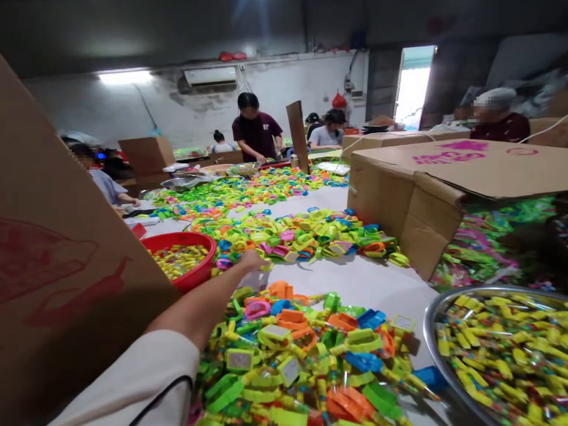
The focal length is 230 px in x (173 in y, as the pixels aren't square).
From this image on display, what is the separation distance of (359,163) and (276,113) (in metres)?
4.740

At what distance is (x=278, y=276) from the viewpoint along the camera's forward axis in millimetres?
674

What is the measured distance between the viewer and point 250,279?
67.0cm

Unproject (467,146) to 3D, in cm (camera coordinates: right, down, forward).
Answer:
(65.8, -31.5, 83.1)

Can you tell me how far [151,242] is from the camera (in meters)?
0.814

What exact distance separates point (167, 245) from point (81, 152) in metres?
0.931

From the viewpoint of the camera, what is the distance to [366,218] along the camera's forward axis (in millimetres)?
861

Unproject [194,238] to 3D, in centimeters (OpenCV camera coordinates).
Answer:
(-31.3, 12.0, 80.0)

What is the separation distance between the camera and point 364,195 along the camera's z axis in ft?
2.715

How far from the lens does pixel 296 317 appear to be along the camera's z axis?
1.343 feet

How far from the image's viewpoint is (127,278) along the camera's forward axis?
0.441 metres

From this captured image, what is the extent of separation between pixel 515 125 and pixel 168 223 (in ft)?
7.711

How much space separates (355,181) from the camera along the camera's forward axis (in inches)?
33.93

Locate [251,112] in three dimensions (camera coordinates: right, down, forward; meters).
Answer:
(-0.274, -1.116, 1.992)

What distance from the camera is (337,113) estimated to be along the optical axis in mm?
2397

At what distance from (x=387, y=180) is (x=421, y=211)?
0.576ft

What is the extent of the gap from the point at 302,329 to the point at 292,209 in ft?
2.711
